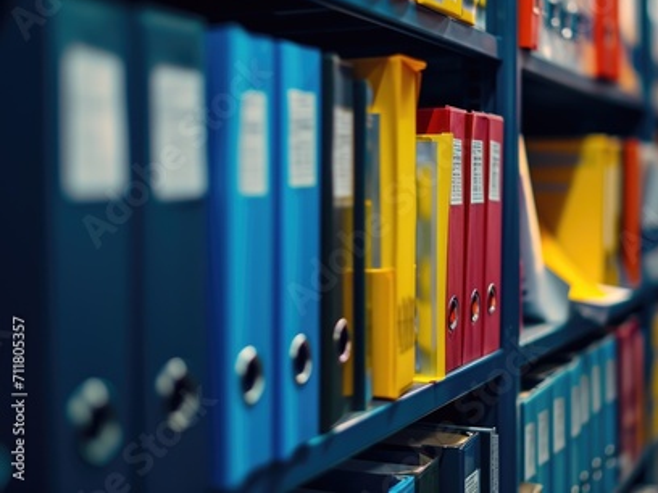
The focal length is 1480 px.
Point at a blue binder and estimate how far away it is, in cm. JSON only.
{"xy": [295, 245], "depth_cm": 113.2}
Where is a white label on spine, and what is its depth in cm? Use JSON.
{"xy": [92, 124], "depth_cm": 98.4}
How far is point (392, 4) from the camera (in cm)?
128.1
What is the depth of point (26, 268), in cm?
98.9
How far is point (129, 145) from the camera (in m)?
1.009
